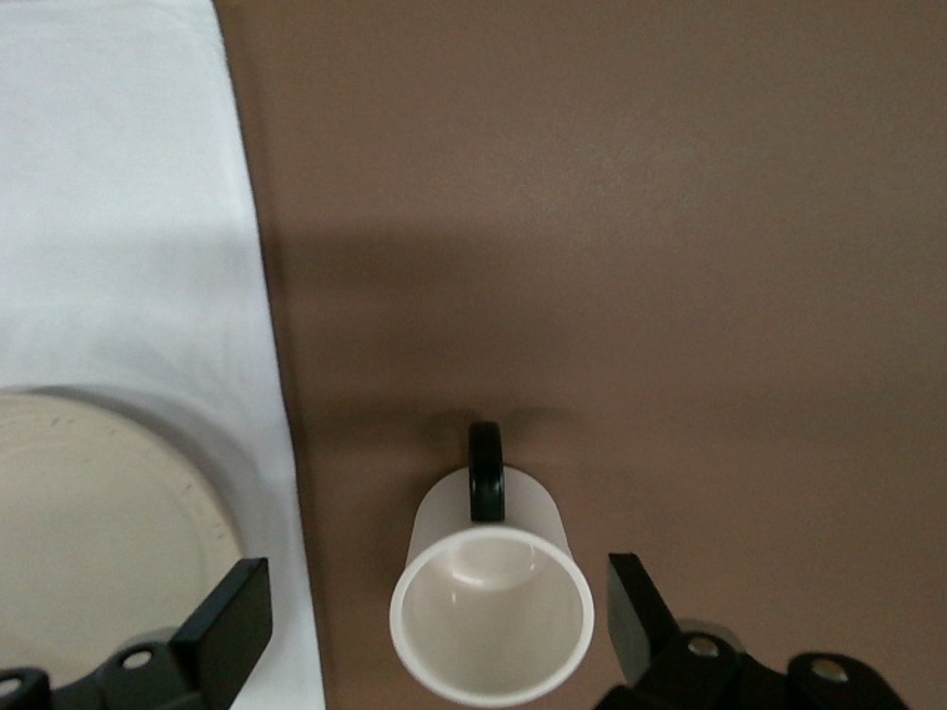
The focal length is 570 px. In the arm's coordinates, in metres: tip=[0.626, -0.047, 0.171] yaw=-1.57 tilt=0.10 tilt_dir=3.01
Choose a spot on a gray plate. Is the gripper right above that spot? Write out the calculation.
Gray plate: at (89, 519)
Where the gripper would land: (459, 394)
Offset right in the image ≈ -0.227 m
Offset up in the image ≈ -0.075 m
Image right, in the arm's axes = (cos(yaw), sin(yaw)) = (cos(-1.57), sin(-1.57)) = (0.001, -1.000)
Image up, in the arm's axes = (-sin(yaw), cos(yaw)) = (1.000, 0.001)
Move = offset right * image right + offset up * image up = -0.227 * (0.001, -1.000) + (-0.075) * (1.000, 0.001) = (-0.075, 0.227) m
Goal = tip + move = (0.626, -0.047) + (-0.075, 0.227) = (0.551, 0.180) m
Length of the move = sqrt((-0.075)^2 + 0.227^2) = 0.239 m
Lined up (within 0.02 m)? 0.239 >= 0.02, so no
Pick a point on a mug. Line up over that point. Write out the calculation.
Mug: at (491, 614)
Where the gripper would land: (459, 394)
Offset right in the image ≈ 0.018 m
Offset up in the image ≈ -0.130 m
Image right, in the arm's axes = (cos(yaw), sin(yaw)) = (cos(-1.57), sin(-1.57)) = (0.001, -1.000)
Image up, in the arm's axes = (-sin(yaw), cos(yaw)) = (1.000, 0.001)
Move = offset right * image right + offset up * image up = 0.018 * (0.001, -1.000) + (-0.130) * (1.000, 0.001) = (-0.130, -0.018) m
Goal = tip + move = (0.626, -0.047) + (-0.130, -0.018) = (0.496, -0.065) m
Length of the move = sqrt((-0.130)^2 + (-0.018)^2) = 0.131 m
Lined up to begin with (within 0.02 m)? 0.131 >= 0.02, so no
